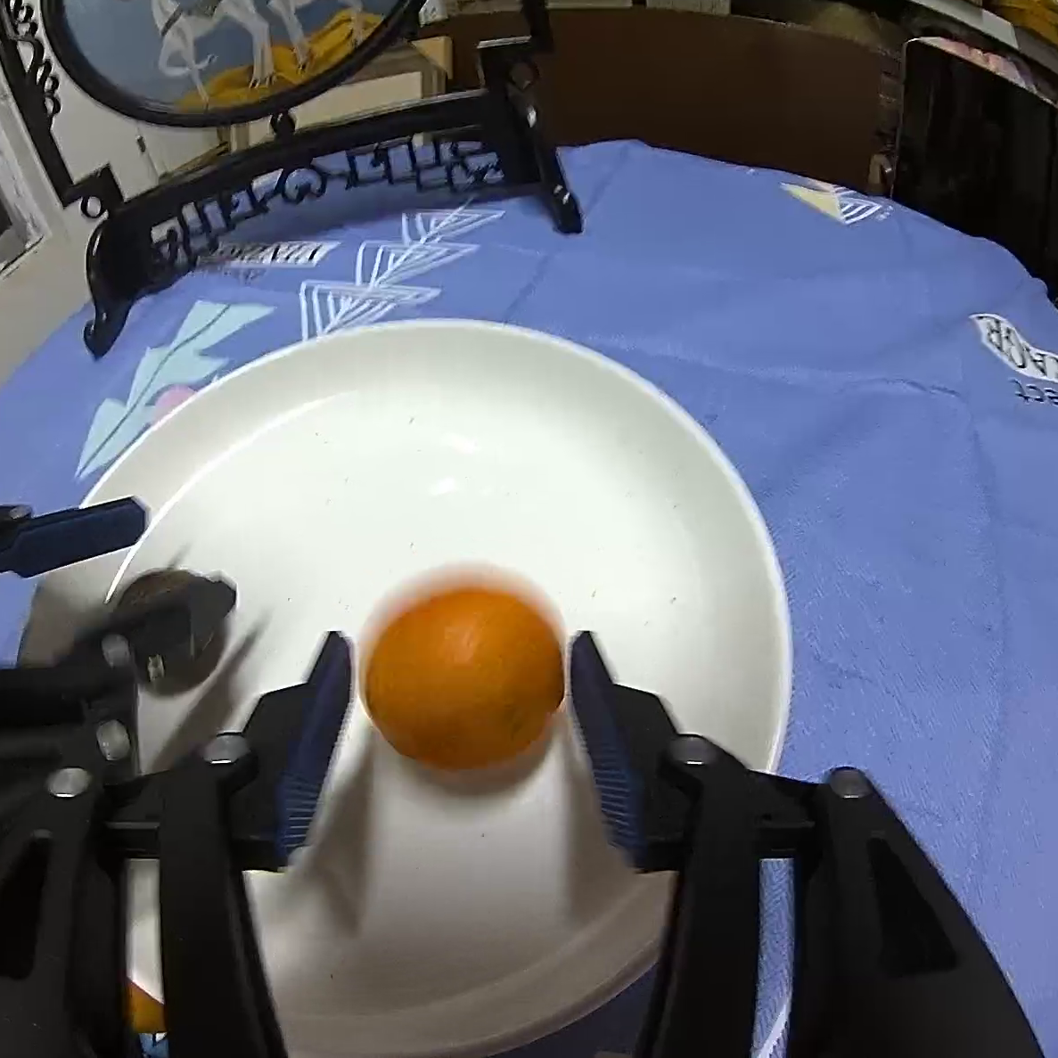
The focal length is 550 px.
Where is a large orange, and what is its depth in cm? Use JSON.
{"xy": [466, 669], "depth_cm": 10.7}
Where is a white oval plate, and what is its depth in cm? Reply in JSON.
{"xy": [441, 914], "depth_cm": 11.5}
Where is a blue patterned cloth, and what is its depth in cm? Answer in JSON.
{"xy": [922, 593], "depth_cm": 14.2}
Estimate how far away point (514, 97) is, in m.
0.311
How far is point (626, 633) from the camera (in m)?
0.154
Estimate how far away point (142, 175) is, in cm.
101.6
